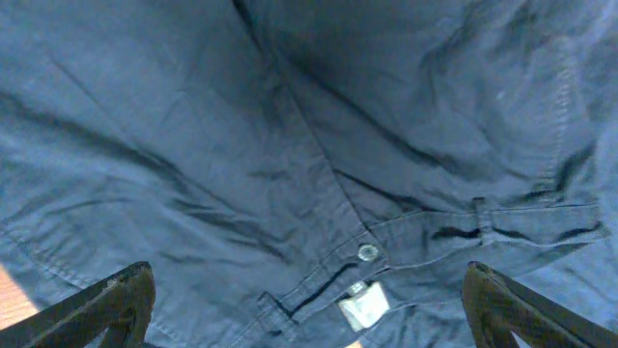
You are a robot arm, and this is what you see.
Input: Determine how far the end effector tips are from the garment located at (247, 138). Answer in m.
Output: 0.217
